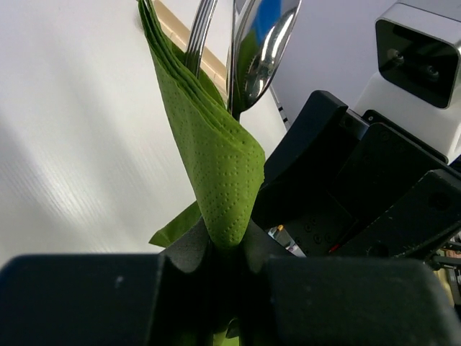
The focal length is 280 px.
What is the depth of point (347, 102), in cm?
66.4
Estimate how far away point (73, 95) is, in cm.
28.1
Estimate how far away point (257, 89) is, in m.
0.099
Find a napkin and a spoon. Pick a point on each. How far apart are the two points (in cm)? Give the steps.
Napkin: pixel (223, 158), depth ~ 8.0 cm
Spoon: pixel (266, 21), depth ~ 9.0 cm
Gap in the image plane ~ 4.7 cm
Depth gap = 9.0 - 8.0 = 1.0 cm
Total distance = sqrt(gap in the image plane**2 + depth gap**2) = sqrt(4.7**2 + 1.0**2) = 4.8 cm
